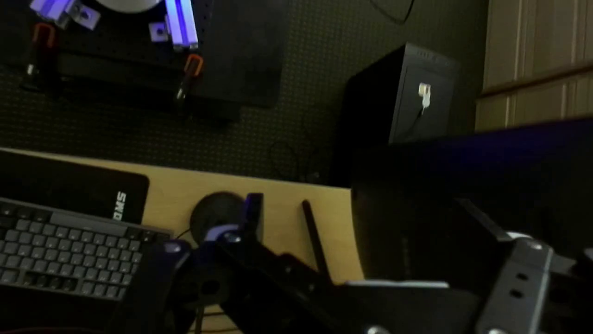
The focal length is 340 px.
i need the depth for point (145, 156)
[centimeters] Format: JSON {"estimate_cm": 134.6}
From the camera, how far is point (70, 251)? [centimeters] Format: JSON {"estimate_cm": 56.6}
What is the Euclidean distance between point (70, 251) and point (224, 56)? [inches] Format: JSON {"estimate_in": 17.8}
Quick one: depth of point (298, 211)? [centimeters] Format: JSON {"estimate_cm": 70.8}
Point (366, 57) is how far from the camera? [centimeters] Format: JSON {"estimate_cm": 160.1}
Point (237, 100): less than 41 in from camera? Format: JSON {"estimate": true}
